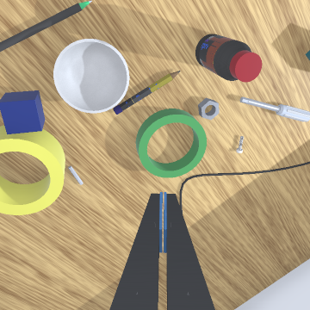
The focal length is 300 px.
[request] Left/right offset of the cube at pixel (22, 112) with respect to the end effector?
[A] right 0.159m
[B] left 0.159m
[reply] B
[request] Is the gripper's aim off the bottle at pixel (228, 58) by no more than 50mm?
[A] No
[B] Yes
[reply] A
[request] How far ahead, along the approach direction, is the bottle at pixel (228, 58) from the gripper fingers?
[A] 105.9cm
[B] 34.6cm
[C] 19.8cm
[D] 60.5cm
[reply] C
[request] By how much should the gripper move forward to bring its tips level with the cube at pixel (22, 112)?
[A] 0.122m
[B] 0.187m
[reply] B
